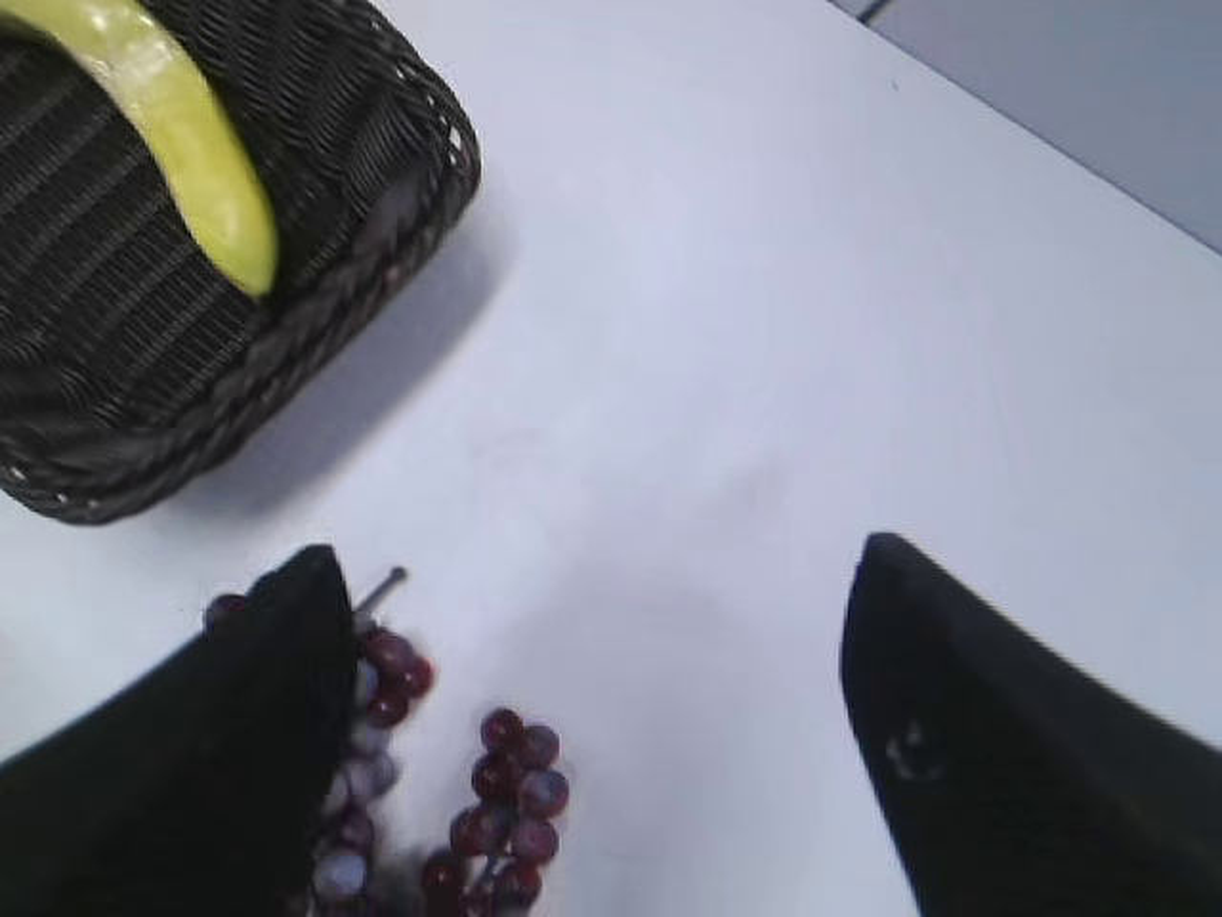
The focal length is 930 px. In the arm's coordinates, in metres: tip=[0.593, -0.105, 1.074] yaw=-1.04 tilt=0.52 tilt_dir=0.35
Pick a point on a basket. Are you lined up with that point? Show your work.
Basket: at (142, 367)
Where the gripper would land: (524, 541)
Error right in the picture ≈ -0.152 m
Error up in the picture ≈ 0.072 m
Picture right, in the arm's axes = (cos(yaw), sin(yaw)) = (cos(-1.04), sin(-1.04)) = (0.506, -0.862)
Picture up, in the arm's axes = (-sin(yaw), cos(yaw)) = (0.862, 0.506)
Move = error right * picture right + error up * picture up = -0.152 * (0.506, -0.862) + 0.072 * (0.862, 0.506) = (-0.015, 0.167) m
New position = tip + move = (0.593, -0.105) + (-0.015, 0.167) = (0.578, 0.062) m
Distance to move = sqrt((-0.015)^2 + 0.167^2) = 0.168 m
Lined up (within 0.02 m)? 0.168 >= 0.02, so no
